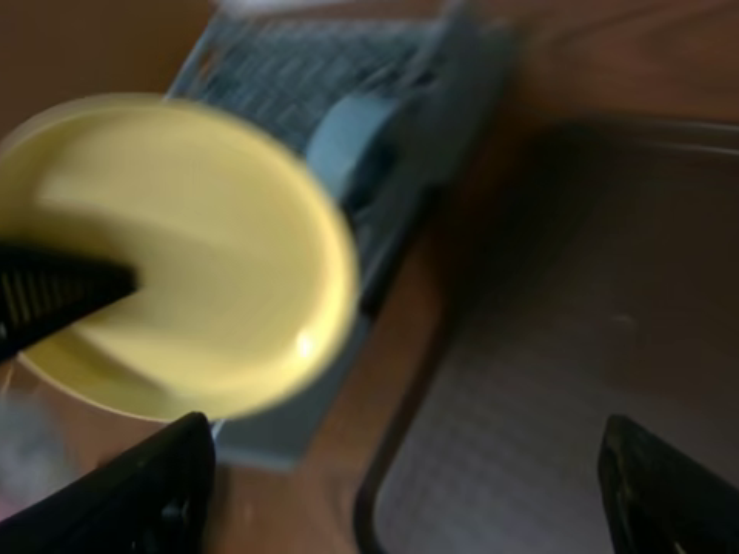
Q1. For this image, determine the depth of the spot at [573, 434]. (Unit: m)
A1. Maybe 0.34 metres.

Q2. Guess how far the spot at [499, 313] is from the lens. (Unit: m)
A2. Depth: 0.40 metres.

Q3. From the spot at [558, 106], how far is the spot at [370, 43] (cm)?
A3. It comes to 27 centimetres.

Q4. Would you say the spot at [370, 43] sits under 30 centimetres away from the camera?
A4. No.

